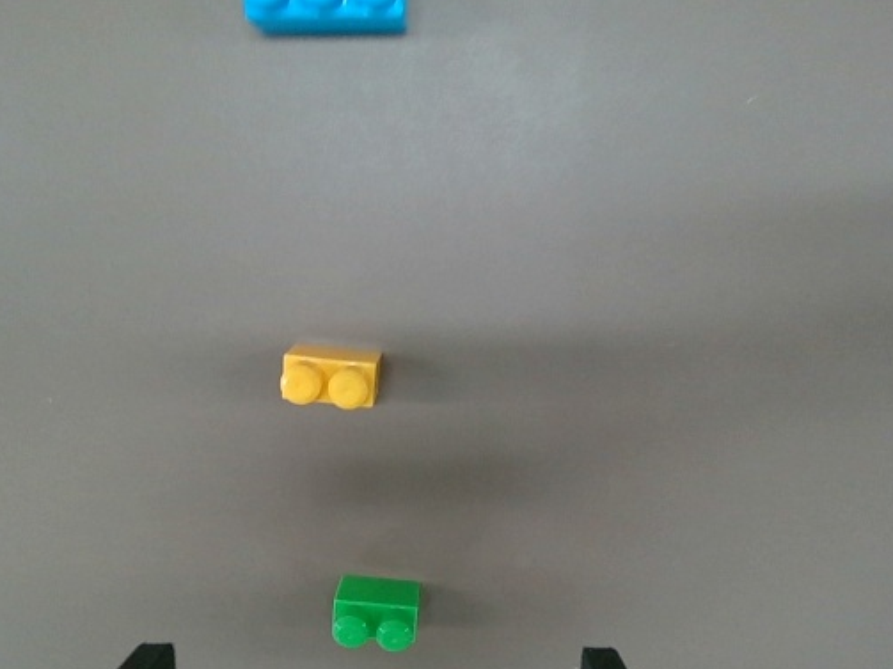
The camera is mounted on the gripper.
If the items were numbered upward starting from the bottom of the picture, which of the yellow block @ [318, 373] or the green two-stud brick @ [373, 607] gets the smaller number?
the green two-stud brick
In a top-to-bottom list of what's in the photo, would the blue three-stud brick @ [286, 0] be placed after the yellow block @ [318, 373]?
no
